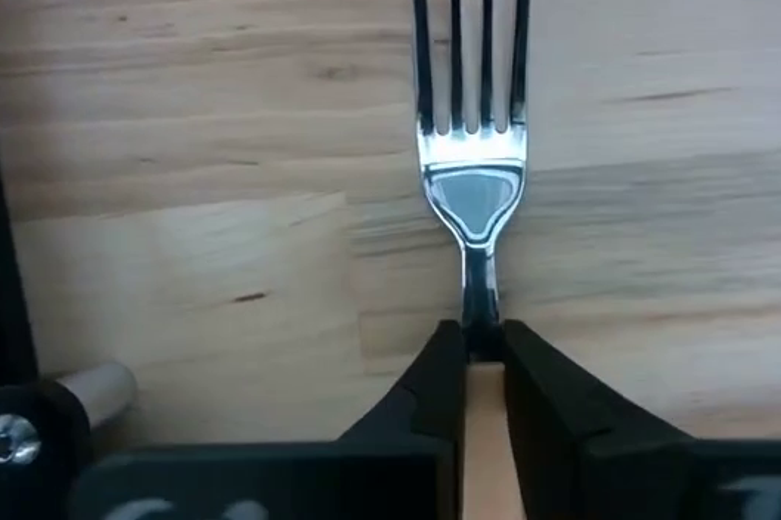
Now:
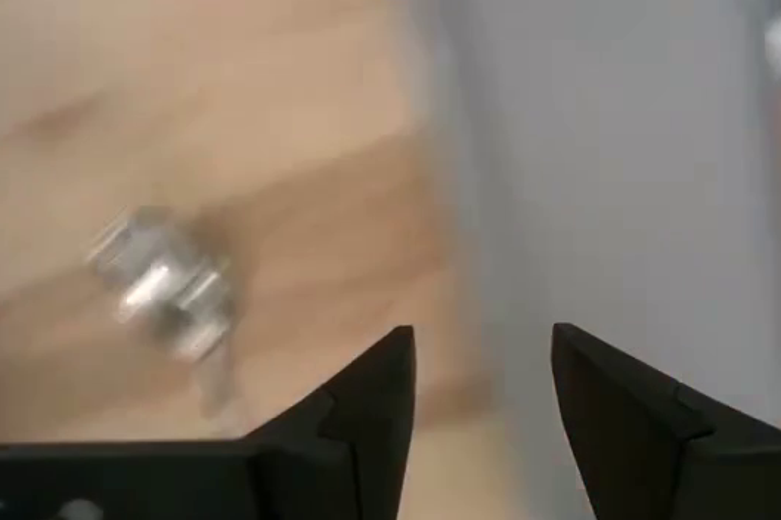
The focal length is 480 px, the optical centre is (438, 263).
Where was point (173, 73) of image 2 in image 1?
out of view
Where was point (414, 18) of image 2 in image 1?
out of view
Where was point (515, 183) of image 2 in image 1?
out of view
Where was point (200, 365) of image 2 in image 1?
out of view
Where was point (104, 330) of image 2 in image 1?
out of view
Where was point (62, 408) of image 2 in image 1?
out of view
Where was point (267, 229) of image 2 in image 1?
out of view
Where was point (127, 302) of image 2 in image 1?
out of view
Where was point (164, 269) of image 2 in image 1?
out of view
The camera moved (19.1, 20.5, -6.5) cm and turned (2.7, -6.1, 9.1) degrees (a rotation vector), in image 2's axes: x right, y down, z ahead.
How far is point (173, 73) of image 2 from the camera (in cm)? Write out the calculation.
In image 1: out of view, so can't triangulate
Depth ≈ 17.2 cm
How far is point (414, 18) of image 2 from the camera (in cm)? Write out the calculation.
In image 1: out of view, so can't triangulate
Depth ≈ 16.2 cm
